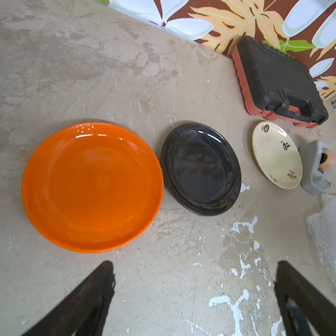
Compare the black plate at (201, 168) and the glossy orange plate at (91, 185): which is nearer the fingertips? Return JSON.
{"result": "glossy orange plate"}
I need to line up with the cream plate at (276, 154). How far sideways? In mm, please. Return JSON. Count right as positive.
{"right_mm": 191}
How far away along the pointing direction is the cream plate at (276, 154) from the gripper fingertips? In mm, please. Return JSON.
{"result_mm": 342}
